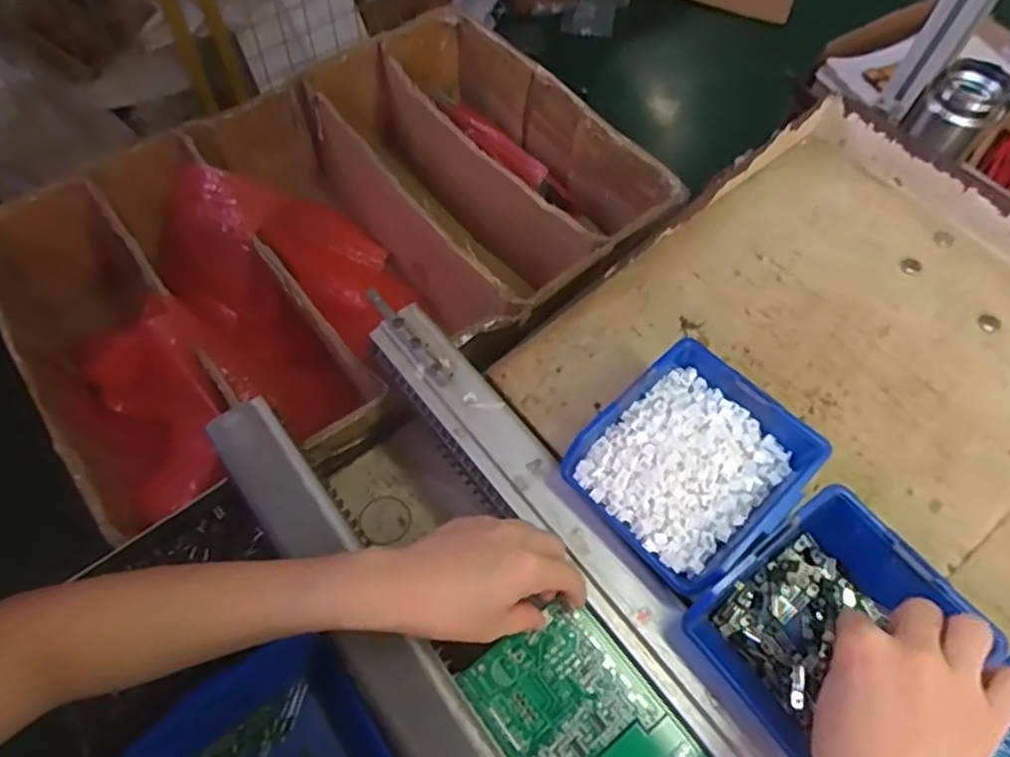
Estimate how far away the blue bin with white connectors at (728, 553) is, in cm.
44.9
